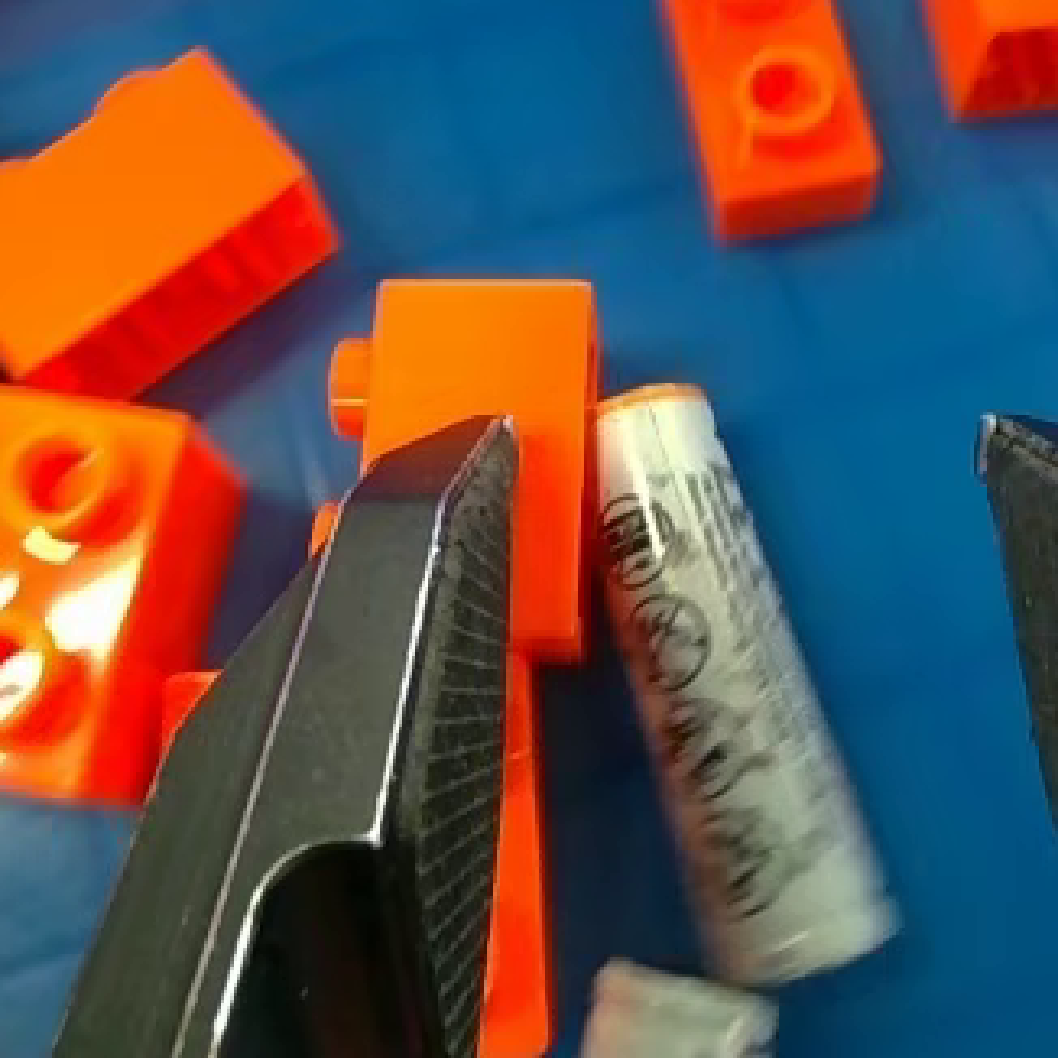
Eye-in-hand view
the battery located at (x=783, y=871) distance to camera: 11 centimetres.
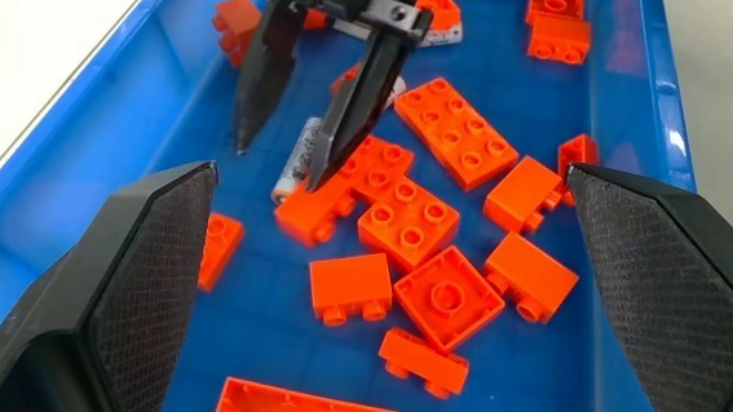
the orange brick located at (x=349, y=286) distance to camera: 19 centimetres.
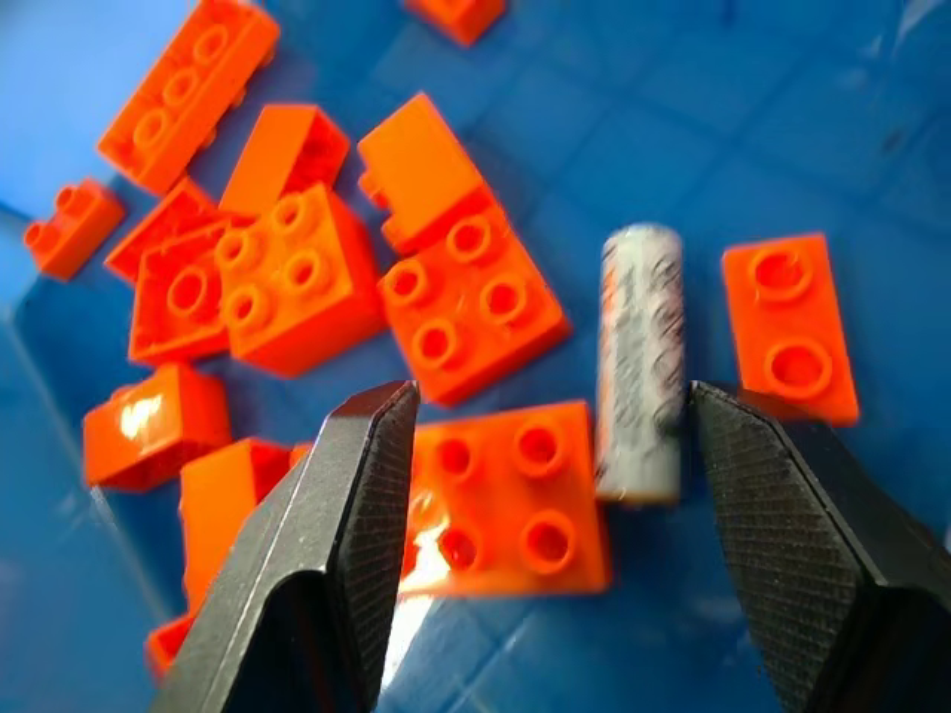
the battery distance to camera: 10 centimetres.
